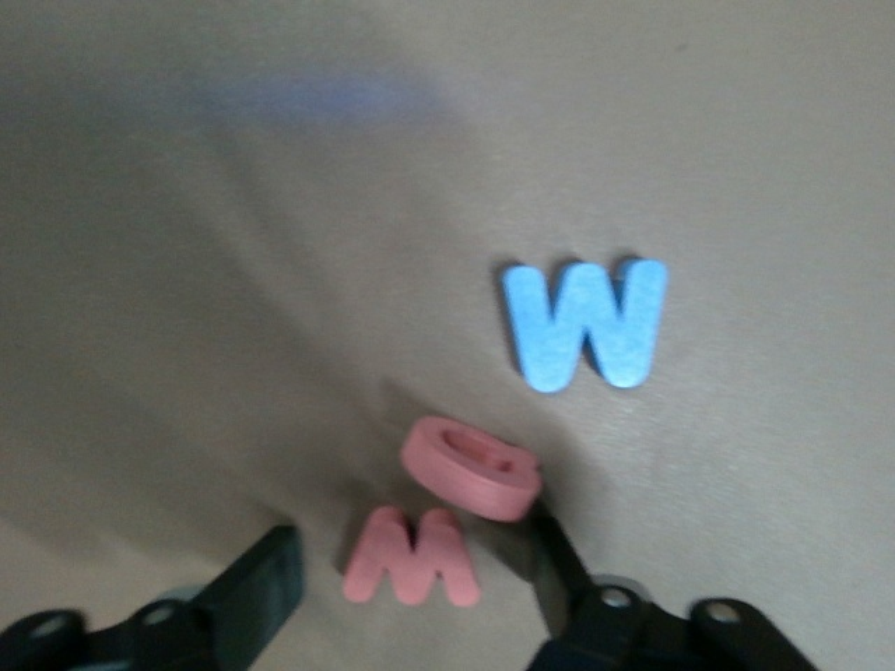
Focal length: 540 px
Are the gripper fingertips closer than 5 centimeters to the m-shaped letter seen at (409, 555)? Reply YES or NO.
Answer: YES
